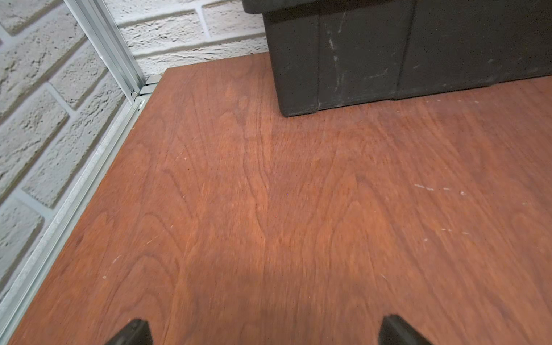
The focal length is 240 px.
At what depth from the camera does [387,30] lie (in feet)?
0.665

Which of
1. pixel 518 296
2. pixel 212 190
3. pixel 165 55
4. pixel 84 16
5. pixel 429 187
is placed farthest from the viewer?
pixel 165 55

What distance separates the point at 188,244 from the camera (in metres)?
0.199

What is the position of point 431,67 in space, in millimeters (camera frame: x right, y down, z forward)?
(138, -87, 229)

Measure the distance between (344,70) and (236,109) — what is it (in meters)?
0.140

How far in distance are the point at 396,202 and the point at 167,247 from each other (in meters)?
0.191

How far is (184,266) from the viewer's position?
0.610 ft

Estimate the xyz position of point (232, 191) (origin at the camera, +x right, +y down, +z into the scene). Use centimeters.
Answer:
(-4.2, 1.8, 22.8)

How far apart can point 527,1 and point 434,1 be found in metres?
0.069

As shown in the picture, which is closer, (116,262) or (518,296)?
(518,296)

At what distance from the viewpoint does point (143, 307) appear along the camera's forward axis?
0.170 meters

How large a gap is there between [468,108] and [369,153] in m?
0.108

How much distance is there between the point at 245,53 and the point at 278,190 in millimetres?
285

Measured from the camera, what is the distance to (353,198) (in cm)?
20.3

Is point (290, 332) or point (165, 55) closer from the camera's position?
point (290, 332)

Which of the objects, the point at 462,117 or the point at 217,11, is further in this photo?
the point at 217,11

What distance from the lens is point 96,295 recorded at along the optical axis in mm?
183

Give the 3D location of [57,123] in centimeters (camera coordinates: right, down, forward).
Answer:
(-28.0, -5.9, 30.5)

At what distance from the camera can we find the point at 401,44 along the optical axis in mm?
212

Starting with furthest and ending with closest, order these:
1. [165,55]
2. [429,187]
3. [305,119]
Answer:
[165,55]
[305,119]
[429,187]

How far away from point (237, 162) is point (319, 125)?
3.66 inches

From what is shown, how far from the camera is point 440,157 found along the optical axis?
215mm

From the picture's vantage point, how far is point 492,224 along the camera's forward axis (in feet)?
0.569
